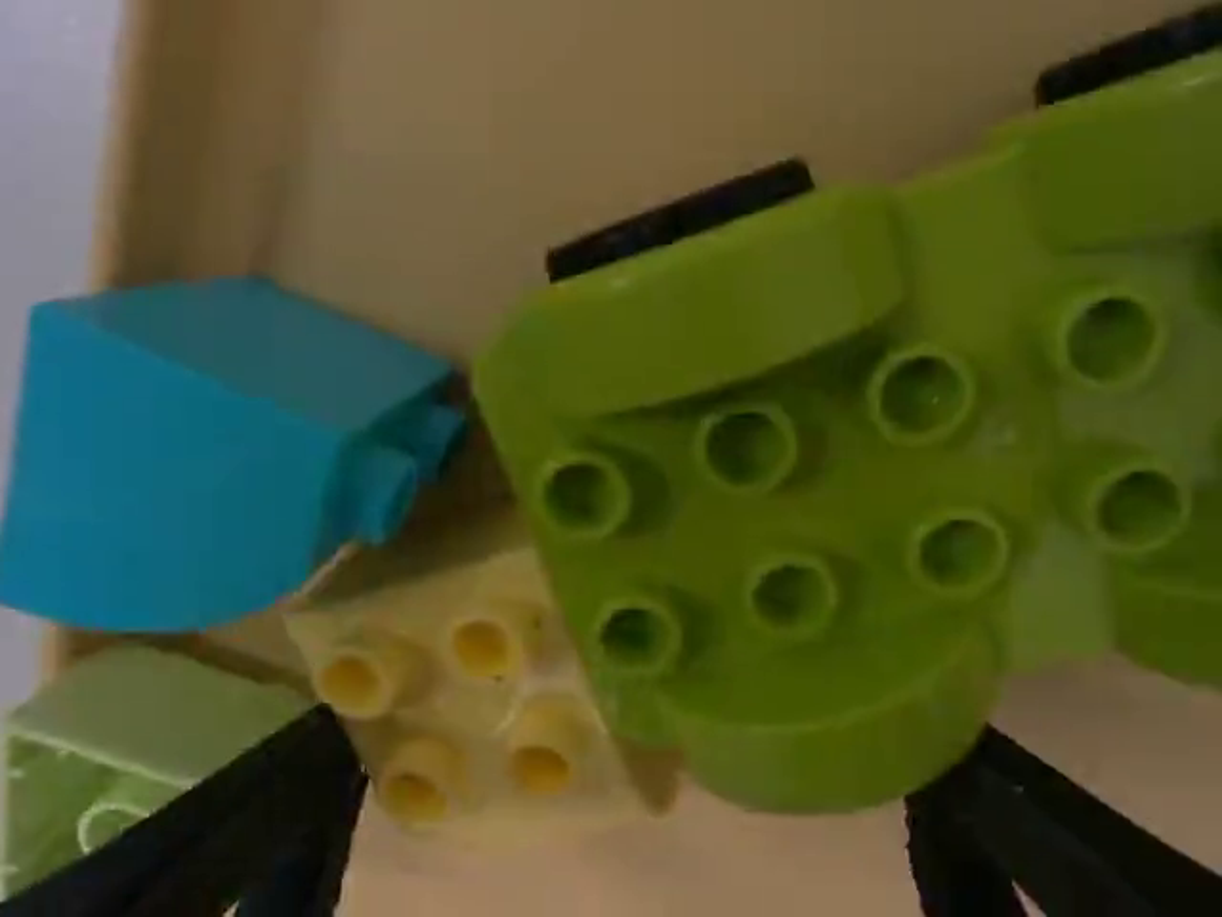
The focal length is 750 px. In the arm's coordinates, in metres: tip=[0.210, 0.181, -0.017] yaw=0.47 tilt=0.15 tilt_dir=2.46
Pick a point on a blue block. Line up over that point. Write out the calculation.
Blue block: at (222, 430)
Going straight down, the gripper lands at: (631, 736)
Offset right in the picture ~ -0.035 m
Offset up in the picture ~ 0.045 m
Picture right, in the arm's axes = (cos(yaw), sin(yaw)) = (cos(0.47), sin(0.47)) = (0.892, 0.453)
Picture up, in the arm's axes = (-sin(yaw), cos(yaw)) = (-0.453, 0.892)
Move = offset right * picture right + offset up * picture up = -0.035 * (0.892, 0.453) + 0.045 * (-0.453, 0.892) = (-0.052, 0.024) m
Target = tip + move = (0.210, 0.181) + (-0.052, 0.024) = (0.158, 0.205) m
Distance to move = sqrt((-0.052)**2 + 0.024**2) = 0.057 m
Already lined up (within 0.02 m)? 0.057 >= 0.02, so no
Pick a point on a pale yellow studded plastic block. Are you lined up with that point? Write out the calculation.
Pale yellow studded plastic block: at (451, 677)
Going straight down, the gripper lands at: (631, 736)
Offset right in the picture ~ -0.020 m
Offset up in the picture ~ 0.013 m
Picture right, in the arm's axes = (cos(yaw), sin(yaw)) = (cos(0.47), sin(0.47)) = (0.892, 0.453)
Picture up, in the arm's axes = (-sin(yaw), cos(yaw)) = (-0.453, 0.892)
Move = offset right * picture right + offset up * picture up = -0.020 * (0.892, 0.453) + 0.013 * (-0.453, 0.892) = (-0.024, 0.003) m
Target = tip + move = (0.210, 0.181) + (-0.024, 0.003) = (0.186, 0.184) m
Distance to move = sqrt((-0.024)**2 + 0.003**2) = 0.024 m
Lined up (within 0.02 m)? 0.024 >= 0.02, so no
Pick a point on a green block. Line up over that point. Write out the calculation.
Green block: at (860, 453)
Going straight down, the gripper lands at: (631, 736)
Offset right in the picture ~ 0.021 m
Offset up in the picture ~ 0.043 m
Picture right, in the arm's axes = (cos(yaw), sin(yaw)) = (cos(0.47), sin(0.47)) = (0.892, 0.453)
Picture up, in the arm's axes = (-sin(yaw), cos(yaw)) = (-0.453, 0.892)
Move = offset right * picture right + offset up * picture up = 0.021 * (0.892, 0.453) + 0.043 * (-0.453, 0.892) = (-0.001, 0.048) m
Target = tip + move = (0.210, 0.181) + (-0.001, 0.048) = (0.209, 0.229) m
Distance to move = sqrt((-0.001)**2 + 0.048**2) = 0.048 m
Already lined up (within 0.02 m)? 0.048 >= 0.02, so no
